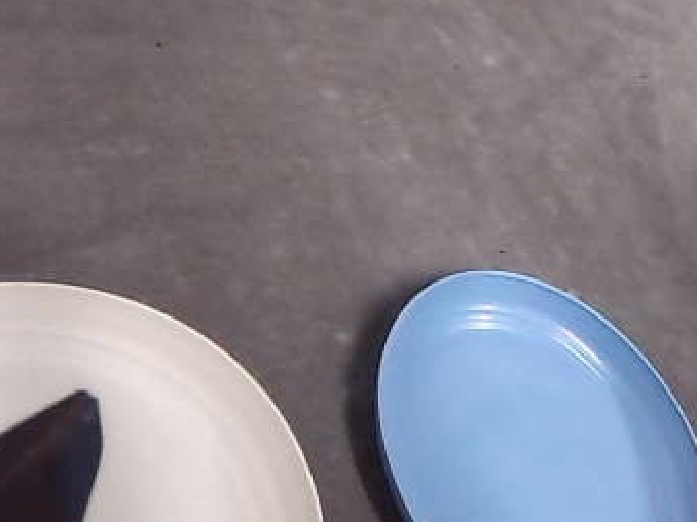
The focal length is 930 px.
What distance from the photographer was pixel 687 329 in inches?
24.04

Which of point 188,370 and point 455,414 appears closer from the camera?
point 188,370

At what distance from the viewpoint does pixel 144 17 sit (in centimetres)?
53.8

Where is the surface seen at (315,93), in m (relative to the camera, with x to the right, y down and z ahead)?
(-0.020, -0.103, 0.570)

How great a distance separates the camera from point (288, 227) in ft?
1.62

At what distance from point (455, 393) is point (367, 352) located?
5.0 centimetres

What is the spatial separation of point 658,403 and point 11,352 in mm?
339

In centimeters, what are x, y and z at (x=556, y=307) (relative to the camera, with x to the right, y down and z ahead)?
(11.9, 2.7, 53.1)

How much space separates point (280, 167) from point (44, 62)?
129 mm

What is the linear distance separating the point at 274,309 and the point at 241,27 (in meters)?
0.20

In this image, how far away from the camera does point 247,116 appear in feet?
1.74

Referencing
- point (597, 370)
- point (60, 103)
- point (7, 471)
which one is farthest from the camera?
point (597, 370)

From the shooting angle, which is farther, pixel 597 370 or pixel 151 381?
pixel 597 370

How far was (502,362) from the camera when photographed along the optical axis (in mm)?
503

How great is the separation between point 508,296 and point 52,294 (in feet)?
0.81

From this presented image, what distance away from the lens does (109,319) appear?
15.58 inches

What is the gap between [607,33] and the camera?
31.97 inches

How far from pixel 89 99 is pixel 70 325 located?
14.1 centimetres

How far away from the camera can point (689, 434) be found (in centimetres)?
51.2

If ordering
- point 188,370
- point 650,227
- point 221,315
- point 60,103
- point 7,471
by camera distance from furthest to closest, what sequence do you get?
point 650,227 > point 60,103 > point 221,315 > point 188,370 > point 7,471

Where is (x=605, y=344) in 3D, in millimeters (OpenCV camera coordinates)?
(149, 49, 535)

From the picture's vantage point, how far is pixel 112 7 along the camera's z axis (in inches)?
20.86

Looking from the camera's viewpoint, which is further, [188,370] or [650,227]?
[650,227]
